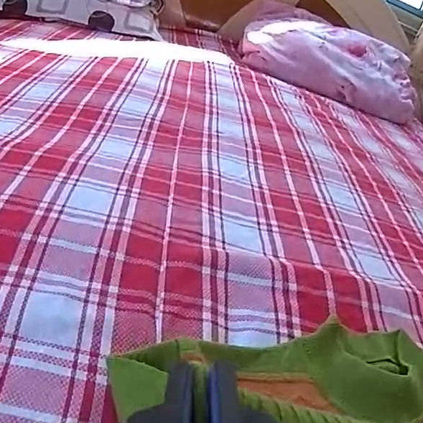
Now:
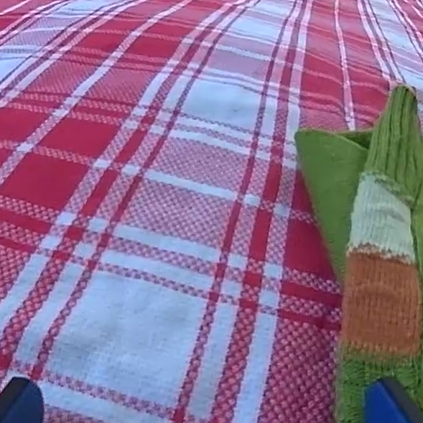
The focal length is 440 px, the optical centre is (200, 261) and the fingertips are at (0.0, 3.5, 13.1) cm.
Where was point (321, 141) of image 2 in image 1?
[125, 367]
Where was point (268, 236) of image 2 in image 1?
out of view
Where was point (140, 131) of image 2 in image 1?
out of view
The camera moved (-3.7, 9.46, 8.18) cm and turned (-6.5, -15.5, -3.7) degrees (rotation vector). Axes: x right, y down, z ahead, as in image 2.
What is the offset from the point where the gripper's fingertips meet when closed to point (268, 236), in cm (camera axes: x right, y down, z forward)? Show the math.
Match in image 1: out of view, so can't triangulate
Depth ≈ 17.8 cm
Right of the camera = (x − centre x) × depth / focal length = (268 − 200) × 17.8 / 440 = 2.8 cm
Down from the camera = (y − centre y) × depth / focal length = (236 − 261) × 17.8 / 440 = -1.0 cm
From the fingertips = (right, down, depth) − fingertips = (2.8, -1.0, 17.8) − (0.0, 3.5, 13.1) = (2.8, -4.5, 4.7) cm
Between the fingers? no
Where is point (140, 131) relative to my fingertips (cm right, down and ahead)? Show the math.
Match in image 1: out of view, so can't triangulate
Depth ≈ 21.8 cm
Right of the camera ≈ -3.1 cm
Down from the camera ≈ -6.6 cm
From the fingertips = (right, down, depth) − fingertips = (-3.1, -6.6, 21.8) − (0.0, 3.5, 13.1) = (-3.1, -10.1, 8.7) cm
Between the fingers? no
